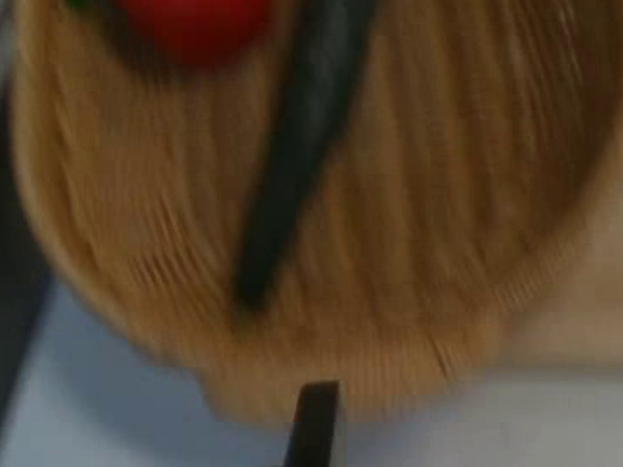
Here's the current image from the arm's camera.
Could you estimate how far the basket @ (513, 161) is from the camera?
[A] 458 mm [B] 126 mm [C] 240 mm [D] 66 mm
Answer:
A
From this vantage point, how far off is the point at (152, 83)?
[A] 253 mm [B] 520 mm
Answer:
B
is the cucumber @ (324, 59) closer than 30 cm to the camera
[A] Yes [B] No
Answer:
B
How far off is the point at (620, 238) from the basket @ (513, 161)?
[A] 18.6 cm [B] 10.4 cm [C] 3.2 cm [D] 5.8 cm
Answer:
D
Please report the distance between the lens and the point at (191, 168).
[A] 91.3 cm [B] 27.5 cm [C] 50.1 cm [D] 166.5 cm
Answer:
C
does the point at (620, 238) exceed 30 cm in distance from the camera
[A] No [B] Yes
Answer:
B
